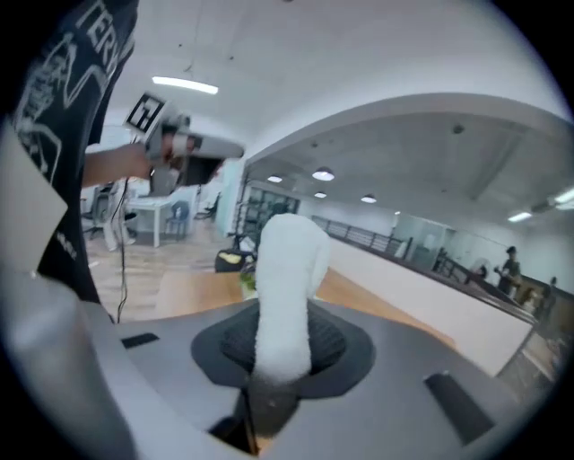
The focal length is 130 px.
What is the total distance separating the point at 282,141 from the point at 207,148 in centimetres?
215.9

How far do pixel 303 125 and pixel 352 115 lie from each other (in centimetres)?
67.8

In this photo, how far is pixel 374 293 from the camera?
70.4 centimetres

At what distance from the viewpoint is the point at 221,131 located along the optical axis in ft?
8.84

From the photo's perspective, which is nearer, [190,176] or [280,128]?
[190,176]

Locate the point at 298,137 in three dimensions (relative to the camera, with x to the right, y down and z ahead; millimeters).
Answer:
(141, -1268, 1670)

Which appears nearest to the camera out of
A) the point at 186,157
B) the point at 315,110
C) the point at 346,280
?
the point at 186,157

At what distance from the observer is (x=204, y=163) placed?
0.19m

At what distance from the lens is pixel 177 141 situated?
14.4 cm

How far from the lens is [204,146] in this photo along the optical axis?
15.8 cm

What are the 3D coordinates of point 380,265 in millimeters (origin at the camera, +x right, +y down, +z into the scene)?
(555, 222, 705)

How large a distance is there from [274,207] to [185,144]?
4.787 ft

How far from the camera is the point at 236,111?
99.67 inches

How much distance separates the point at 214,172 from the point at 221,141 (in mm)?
65

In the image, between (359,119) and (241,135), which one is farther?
(241,135)

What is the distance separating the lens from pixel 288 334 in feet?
0.24

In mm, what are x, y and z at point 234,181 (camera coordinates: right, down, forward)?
(-1383, -1226, 3265)

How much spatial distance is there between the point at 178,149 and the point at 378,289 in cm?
101.3

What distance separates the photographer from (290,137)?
1.76 metres

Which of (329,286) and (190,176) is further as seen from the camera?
(329,286)

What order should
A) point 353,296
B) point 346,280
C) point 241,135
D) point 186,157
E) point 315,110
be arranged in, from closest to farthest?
point 186,157, point 353,296, point 346,280, point 315,110, point 241,135

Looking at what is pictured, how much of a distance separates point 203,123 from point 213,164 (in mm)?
3724

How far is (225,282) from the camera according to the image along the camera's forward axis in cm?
53.6
